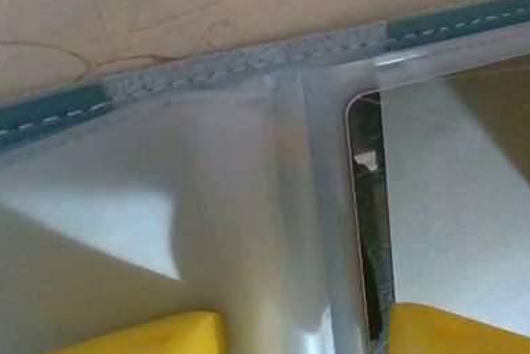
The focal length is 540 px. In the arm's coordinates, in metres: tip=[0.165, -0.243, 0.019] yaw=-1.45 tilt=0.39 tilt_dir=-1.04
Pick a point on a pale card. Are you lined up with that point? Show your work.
Pale card: at (493, 180)
Where the gripper would land: (295, 324)
Error right in the image ~ 0.039 m
Error up in the image ~ 0.022 m
Image right, in the arm's axes = (cos(yaw), sin(yaw)) = (cos(-1.45), sin(-1.45)) = (0.121, -0.993)
Image up, in the arm's axes = (-sin(yaw), cos(yaw)) = (0.993, 0.121)
Move = error right * image right + error up * image up = 0.039 * (0.121, -0.993) + 0.022 * (0.993, 0.121) = (0.027, -0.036) m
Target = tip + move = (0.165, -0.243) + (0.027, -0.036) = (0.192, -0.279) m
Distance to move = sqrt(0.027**2 + (-0.036)**2) = 0.045 m
Lined up (within 0.02 m)? 0.045 >= 0.02, so no
